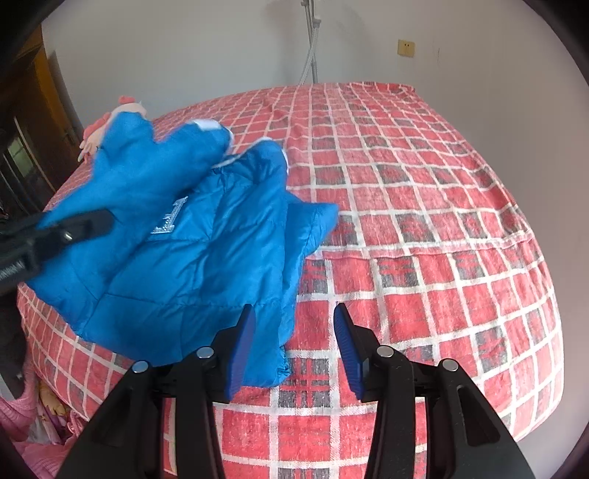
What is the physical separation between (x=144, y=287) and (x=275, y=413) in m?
0.15

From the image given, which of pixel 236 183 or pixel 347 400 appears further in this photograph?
pixel 236 183

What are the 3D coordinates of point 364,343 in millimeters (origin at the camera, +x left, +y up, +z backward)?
(-28, -37, -82)

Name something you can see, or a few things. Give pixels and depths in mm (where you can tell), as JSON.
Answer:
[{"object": "yellow socket", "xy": [406, 48]}, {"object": "jacket", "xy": [177, 251], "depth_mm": 178}]

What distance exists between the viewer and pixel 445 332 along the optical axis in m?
0.17

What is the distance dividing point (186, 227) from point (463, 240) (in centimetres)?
30.3

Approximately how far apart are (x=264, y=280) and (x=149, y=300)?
99 mm

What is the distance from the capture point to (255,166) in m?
0.23

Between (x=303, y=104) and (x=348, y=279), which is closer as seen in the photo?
(x=348, y=279)

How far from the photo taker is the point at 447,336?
0.533ft

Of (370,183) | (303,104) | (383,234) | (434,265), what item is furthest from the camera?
(303,104)

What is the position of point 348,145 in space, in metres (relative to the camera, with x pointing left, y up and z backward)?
(-0.092, 0.179, -0.348)

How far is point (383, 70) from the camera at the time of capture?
2.650 ft

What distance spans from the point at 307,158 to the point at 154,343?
31.9cm

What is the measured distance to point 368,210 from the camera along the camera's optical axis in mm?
258

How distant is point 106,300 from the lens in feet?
0.50

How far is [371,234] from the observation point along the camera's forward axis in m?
0.24

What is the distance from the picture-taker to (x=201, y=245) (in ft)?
0.60
